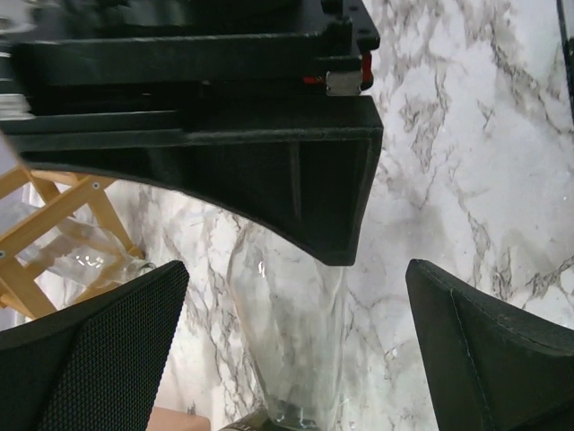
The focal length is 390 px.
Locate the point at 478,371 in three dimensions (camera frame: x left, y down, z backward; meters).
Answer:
(-0.045, 0.036, -0.086)

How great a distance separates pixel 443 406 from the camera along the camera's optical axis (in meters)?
0.109

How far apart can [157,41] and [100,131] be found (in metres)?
0.028

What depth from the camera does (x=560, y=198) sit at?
0.280m

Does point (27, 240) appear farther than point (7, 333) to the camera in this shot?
Yes

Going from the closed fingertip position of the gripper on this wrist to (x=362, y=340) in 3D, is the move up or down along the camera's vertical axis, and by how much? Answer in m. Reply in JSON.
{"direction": "down", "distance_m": 0.091}

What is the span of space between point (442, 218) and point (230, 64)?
27.4cm

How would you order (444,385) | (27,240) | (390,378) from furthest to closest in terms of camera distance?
(27,240), (390,378), (444,385)

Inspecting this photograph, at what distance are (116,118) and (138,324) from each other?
56 millimetres

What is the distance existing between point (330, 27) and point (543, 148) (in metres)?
0.275

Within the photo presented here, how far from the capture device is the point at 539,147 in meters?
0.291

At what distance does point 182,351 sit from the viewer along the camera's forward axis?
0.440 meters

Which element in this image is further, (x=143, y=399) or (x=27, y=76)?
(x=143, y=399)

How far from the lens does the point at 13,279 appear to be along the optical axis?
1.224 ft

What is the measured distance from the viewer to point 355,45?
0.311ft

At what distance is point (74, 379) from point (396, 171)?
30.9 cm

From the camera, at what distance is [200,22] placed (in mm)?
93

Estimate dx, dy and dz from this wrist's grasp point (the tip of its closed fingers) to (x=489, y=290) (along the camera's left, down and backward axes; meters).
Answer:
(-0.157, 0.039, -0.147)

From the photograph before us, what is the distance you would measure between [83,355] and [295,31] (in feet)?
0.279

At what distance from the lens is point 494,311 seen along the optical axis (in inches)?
3.55

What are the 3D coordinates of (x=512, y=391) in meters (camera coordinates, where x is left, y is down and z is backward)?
(-0.044, 0.034, -0.071)

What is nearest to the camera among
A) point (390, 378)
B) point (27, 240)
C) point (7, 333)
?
point (7, 333)

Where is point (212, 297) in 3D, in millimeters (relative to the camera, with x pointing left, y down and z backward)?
(81, 90, -430)

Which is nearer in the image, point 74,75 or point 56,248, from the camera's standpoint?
point 74,75

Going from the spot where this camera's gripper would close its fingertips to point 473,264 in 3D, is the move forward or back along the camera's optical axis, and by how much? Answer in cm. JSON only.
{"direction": "forward", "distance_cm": 15.5}

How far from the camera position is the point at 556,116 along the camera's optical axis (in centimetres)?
28.8

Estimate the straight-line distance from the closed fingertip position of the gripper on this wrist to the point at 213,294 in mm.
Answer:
299
